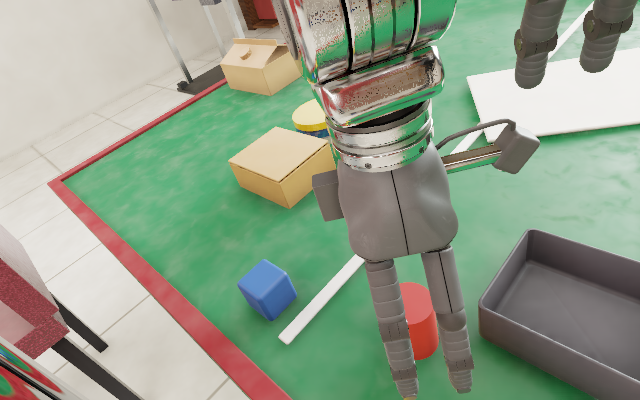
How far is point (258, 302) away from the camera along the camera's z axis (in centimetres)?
41.5

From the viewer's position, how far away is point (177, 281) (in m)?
0.531

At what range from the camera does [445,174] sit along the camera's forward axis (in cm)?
23.4

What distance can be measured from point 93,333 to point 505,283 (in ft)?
4.947

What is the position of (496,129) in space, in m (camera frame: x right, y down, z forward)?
(0.265, -0.106, 0.587)

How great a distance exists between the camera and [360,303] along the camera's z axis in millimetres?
428

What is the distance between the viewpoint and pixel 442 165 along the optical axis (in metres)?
0.232

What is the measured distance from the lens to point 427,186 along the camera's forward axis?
0.221m

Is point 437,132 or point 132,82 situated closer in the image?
point 437,132

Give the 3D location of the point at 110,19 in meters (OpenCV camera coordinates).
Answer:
(-1.968, -1.695, 3.666)

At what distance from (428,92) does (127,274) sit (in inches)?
74.14

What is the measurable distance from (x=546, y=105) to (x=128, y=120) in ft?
11.299

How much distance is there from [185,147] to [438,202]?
0.729 meters

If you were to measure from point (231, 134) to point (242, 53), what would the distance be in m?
0.245

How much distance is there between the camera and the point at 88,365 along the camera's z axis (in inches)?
41.93

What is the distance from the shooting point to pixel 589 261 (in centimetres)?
36.0

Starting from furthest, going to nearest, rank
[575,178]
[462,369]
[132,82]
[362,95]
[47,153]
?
[132,82], [47,153], [575,178], [462,369], [362,95]

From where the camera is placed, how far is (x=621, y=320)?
0.341 m

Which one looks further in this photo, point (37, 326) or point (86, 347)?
point (86, 347)

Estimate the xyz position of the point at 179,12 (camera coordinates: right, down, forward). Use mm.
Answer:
(-1471, -1963, 4086)

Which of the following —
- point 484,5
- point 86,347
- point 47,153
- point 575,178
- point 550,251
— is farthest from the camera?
point 47,153

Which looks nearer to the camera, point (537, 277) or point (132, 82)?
point (537, 277)

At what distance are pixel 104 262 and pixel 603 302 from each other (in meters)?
2.029
